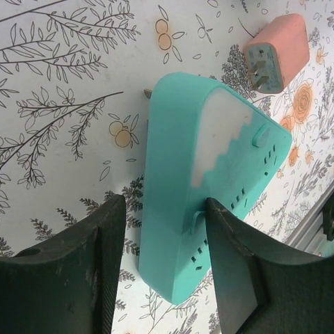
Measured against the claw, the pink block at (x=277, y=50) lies right.
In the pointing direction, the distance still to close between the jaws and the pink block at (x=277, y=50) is 3.9 inches.
